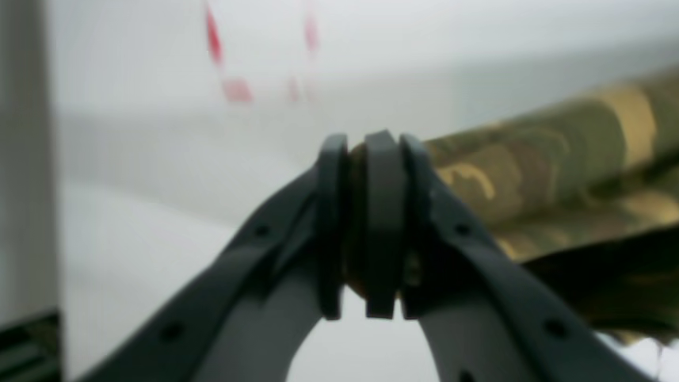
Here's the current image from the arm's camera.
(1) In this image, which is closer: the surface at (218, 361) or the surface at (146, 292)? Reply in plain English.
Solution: The surface at (218, 361), it seems.
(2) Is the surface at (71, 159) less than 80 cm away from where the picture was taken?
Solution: Yes.
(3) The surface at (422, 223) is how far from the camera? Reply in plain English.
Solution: It's about 9.0 cm away.
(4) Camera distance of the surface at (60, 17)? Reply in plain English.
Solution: It's roughly 38.6 cm from the lens.
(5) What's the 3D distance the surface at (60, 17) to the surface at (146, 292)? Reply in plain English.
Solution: Approximately 24.9 cm.
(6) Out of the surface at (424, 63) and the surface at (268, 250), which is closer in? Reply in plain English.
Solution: The surface at (268, 250) is nearer the lens.
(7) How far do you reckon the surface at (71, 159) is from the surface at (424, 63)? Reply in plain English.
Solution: 30.6 cm or so.
